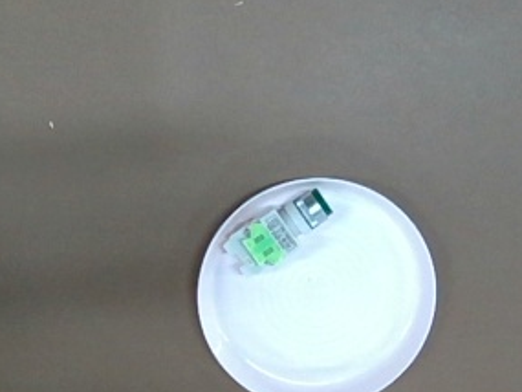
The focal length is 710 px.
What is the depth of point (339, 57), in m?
0.534
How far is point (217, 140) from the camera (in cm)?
54.2
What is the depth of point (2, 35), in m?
0.522
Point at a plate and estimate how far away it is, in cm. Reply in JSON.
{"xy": [319, 332], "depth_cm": 56.9}
